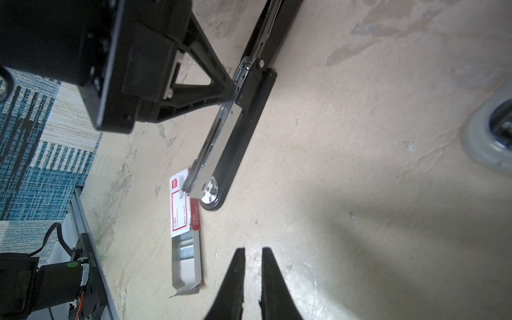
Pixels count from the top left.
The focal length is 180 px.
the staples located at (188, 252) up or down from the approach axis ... down
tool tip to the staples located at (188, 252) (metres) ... 0.129
